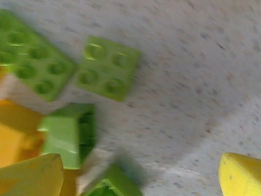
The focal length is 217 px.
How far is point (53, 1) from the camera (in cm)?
14.4
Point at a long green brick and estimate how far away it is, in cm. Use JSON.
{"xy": [29, 63], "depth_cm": 14.0}
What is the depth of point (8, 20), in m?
0.139
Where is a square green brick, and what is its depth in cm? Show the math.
Position in the image: (108, 67)
Opposite edges: (99, 94), (115, 42)
Size in the image = √((115 - 99)² + (94 - 42)²) = 54 px
Physical size ≈ 3.1 cm
Depth = focal length · physical size / size in the image = 217 · 3.1 / 54 = 12.5 cm
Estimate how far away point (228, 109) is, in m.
0.138
